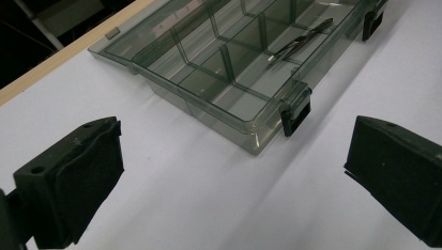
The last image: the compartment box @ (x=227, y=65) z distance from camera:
19 cm
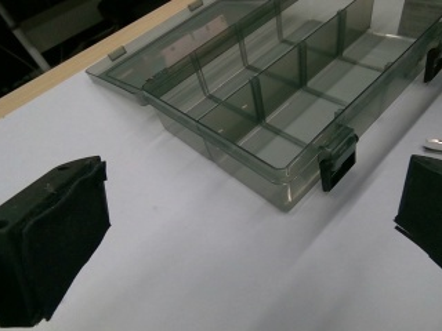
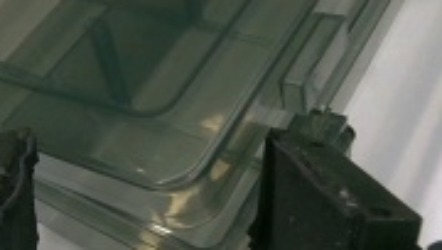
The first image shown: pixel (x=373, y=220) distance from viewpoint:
12 cm
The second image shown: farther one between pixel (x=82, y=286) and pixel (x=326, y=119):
pixel (x=326, y=119)
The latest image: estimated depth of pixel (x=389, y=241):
8 cm
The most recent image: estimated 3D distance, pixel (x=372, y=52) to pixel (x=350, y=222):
11 cm
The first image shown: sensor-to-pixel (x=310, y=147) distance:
16 cm
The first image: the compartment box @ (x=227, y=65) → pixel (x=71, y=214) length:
16 cm
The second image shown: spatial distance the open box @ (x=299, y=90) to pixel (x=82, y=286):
20 cm
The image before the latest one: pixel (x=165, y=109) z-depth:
20 cm
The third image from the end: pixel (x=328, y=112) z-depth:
17 cm
